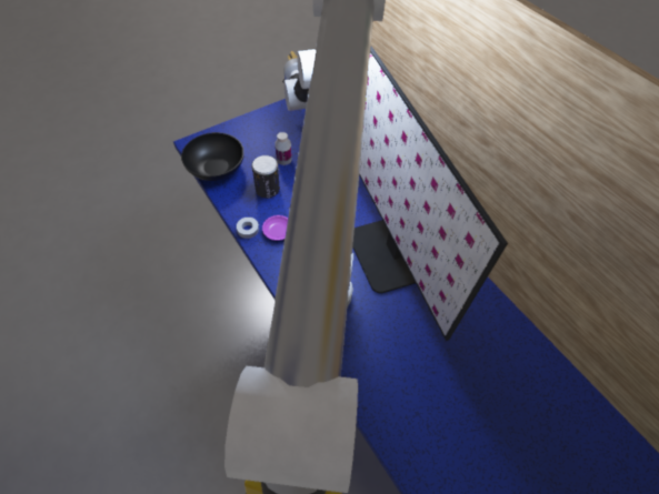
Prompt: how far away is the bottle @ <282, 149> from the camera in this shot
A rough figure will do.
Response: It's 1398 millimeters away.

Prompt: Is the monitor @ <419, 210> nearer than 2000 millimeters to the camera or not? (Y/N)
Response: Y.

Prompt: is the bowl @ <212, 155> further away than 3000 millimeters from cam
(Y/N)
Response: N.

